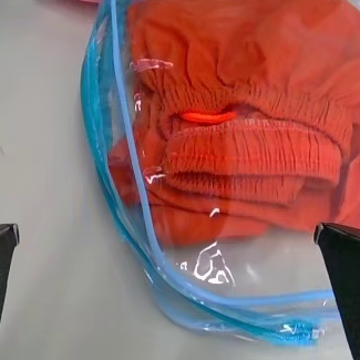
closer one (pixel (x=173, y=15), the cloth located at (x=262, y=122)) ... The cloth located at (x=262, y=122).
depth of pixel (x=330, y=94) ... 248 mm.
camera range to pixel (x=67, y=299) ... 209 mm.
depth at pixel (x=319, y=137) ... 234 mm.
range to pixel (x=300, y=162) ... 228 mm.
